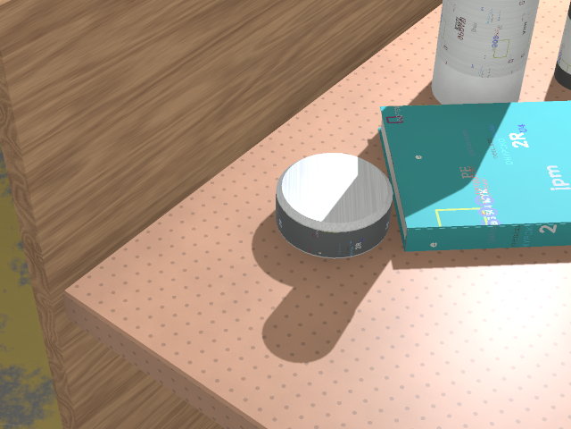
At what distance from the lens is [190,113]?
2.474 feet

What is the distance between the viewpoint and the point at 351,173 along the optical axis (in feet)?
2.524

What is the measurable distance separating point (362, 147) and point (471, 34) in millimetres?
124

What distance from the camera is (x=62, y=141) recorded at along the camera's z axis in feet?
2.153

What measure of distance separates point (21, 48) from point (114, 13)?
73 millimetres

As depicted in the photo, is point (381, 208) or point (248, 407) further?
point (381, 208)

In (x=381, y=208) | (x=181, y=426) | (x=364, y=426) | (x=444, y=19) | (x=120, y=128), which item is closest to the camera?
(x=364, y=426)

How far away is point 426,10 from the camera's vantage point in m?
0.990

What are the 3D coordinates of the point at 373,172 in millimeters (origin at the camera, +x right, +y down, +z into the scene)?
(65, -31, 771)

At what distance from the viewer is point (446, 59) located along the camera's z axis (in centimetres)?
86.2

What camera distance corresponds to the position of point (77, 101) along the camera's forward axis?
65.1 centimetres

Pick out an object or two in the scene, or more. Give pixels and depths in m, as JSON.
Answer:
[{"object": "can", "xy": [334, 206], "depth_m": 0.743}]

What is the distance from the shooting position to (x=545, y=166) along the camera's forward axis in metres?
0.797

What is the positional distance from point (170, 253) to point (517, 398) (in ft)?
0.863

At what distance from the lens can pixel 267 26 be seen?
78.4 cm

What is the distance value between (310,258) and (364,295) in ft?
0.167

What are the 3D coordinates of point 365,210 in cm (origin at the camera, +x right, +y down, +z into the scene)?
(5.6, -0.3, 74.0)
